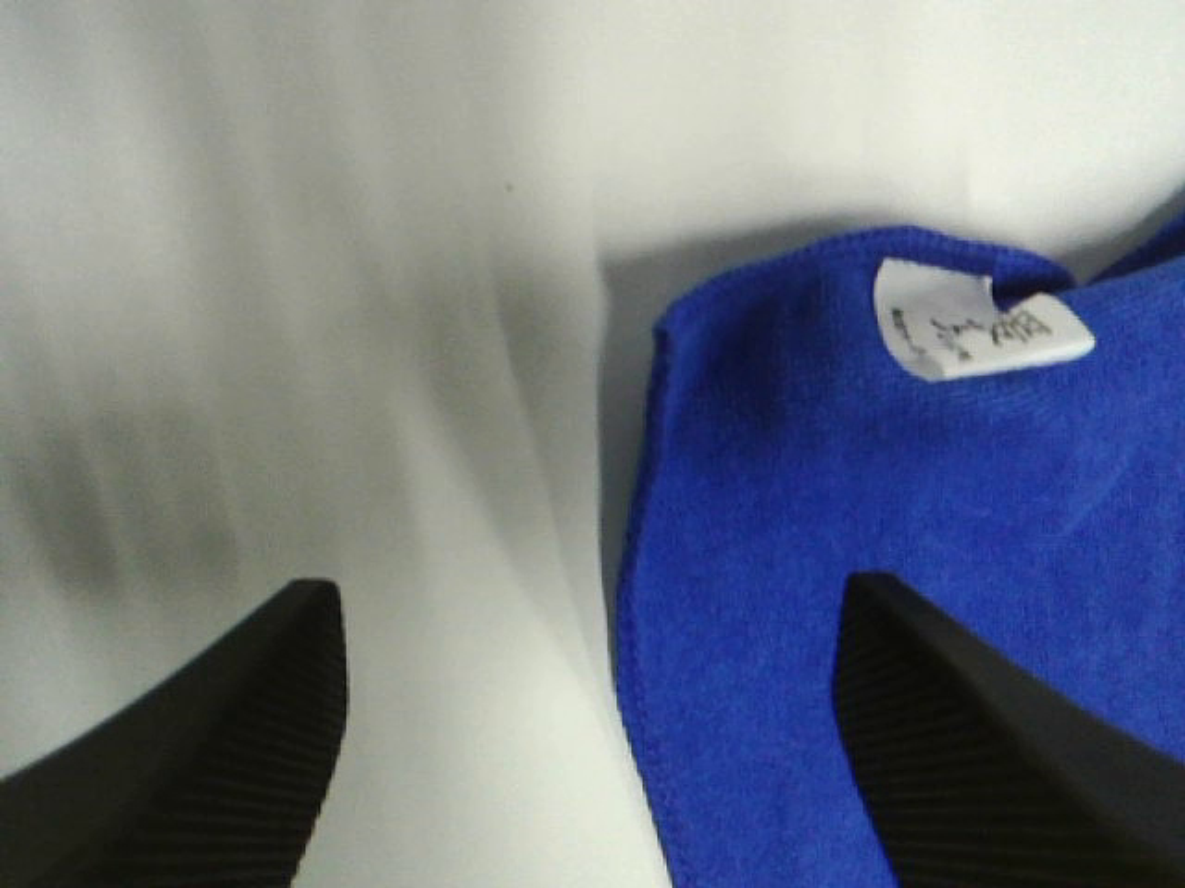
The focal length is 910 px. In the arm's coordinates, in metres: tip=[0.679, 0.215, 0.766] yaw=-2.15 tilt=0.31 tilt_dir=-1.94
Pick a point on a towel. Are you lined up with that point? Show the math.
Towel: at (835, 555)
Spot straight below the gripper: (521, 530)
Offset right in the image: about 0.061 m
Offset up in the image: about -0.011 m
Image right, in the arm's axes = (cos(yaw), sin(yaw)) = (cos(-2.15), sin(-2.15)) = (-0.547, -0.837)
Image up, in the arm's axes = (-sin(yaw), cos(yaw)) = (0.837, -0.547)
Move = offset right * image right + offset up * image up = 0.061 * (-0.547, -0.837) + (-0.011) * (0.837, -0.547) = (-0.043, -0.045) m
New position = tip + move = (0.679, 0.215) + (-0.043, -0.045) = (0.636, 0.170) m
Distance to move = sqrt((-0.043)^2 + (-0.045)^2) = 0.062 m
Lined up (within 0.02 m)? 0.062 >= 0.02, so no
